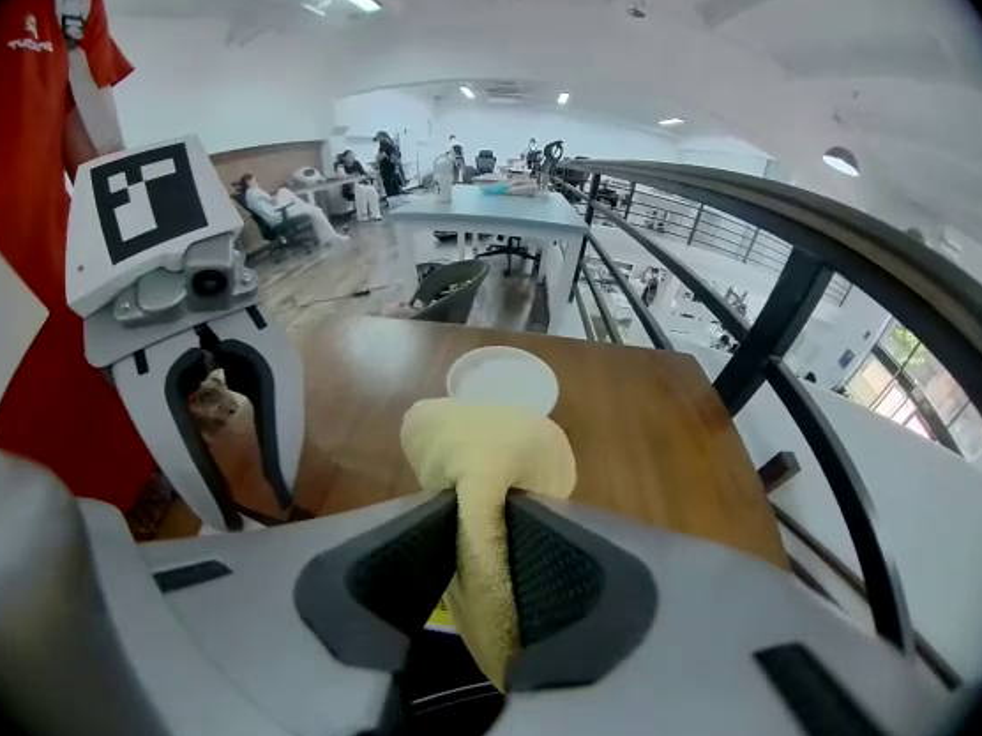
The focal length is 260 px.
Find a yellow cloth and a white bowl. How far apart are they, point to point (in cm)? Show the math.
Yellow cloth: pixel (481, 450), depth ≈ 10.8 cm
White bowl: pixel (490, 376), depth ≈ 26.3 cm
Offset in the image plane ≈ 2.1 cm
Depth offset = 26.3 − 10.8 = 15.5 cm
Straight-line distance = √(offset in the image plane² + depth offset²) = √(2.1² + 15.5²) = 15.6 cm
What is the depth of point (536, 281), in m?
2.329
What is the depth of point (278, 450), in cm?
11.1
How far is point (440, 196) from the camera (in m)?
1.167
